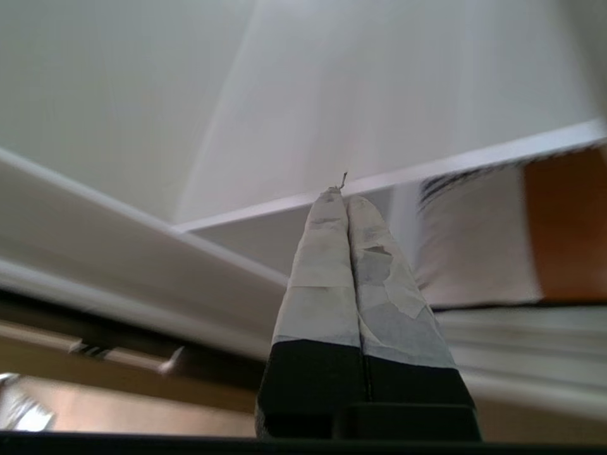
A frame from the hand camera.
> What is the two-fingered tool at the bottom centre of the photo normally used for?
Gripping and picking up objects
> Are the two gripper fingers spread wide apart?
No, the two fingers are close together.
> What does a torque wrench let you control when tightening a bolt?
How much turning force is applied
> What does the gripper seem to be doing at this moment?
It seems to be pointing toward a white panel or shelf with nothing clearly held in its fingers.
> I need to know: is the spot near (x=531, y=241) over 40 centimeters from the camera? Answer in JSON.
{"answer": true}
